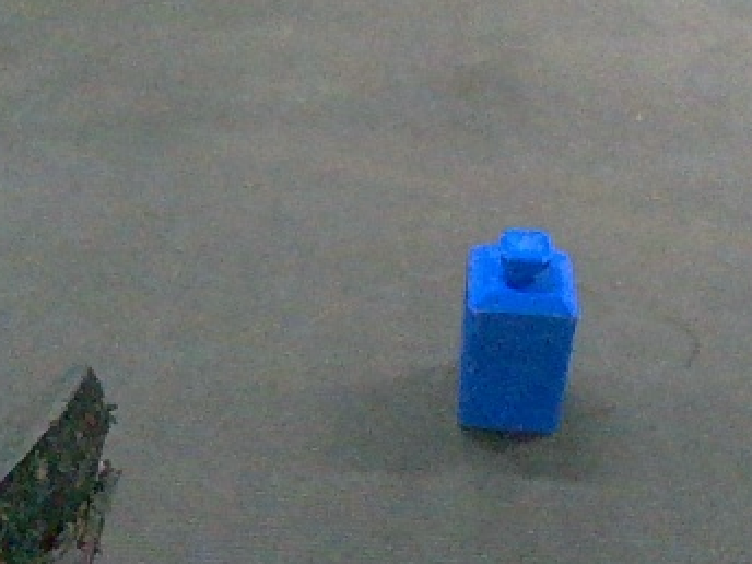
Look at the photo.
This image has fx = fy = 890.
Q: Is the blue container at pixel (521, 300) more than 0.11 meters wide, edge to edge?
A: No
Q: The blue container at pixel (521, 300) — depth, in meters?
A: 0.368 meters from the camera.
